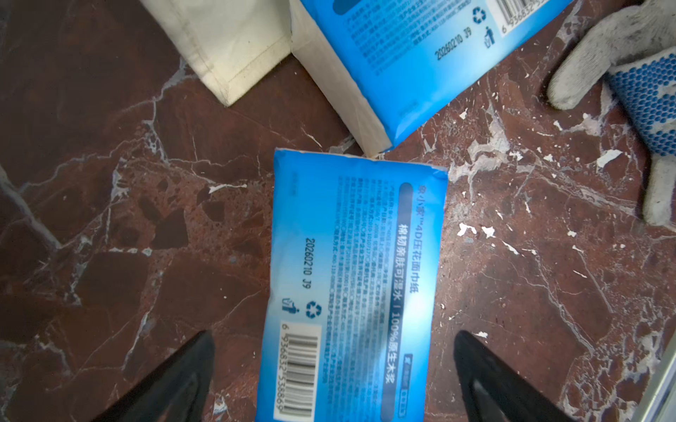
Relative to my fingertips, how far to the side is the blue-and-white plastic-wrapped tissue pack at pixel x=357, y=211? A rough figure will do.
Answer: Right by 0.01m
need to line the fingers up with the barcode label at pixel x=299, y=336, which way, left or right?
[A] right [B] left
Answer: B
Estimate the vertical offset, in the tool frame, from the end-effector axis to the blue-and-white plastic-wrapped tissue pack at pixel x=357, y=211.
[A] down by 0.03m [B] up by 0.03m
Answer: B
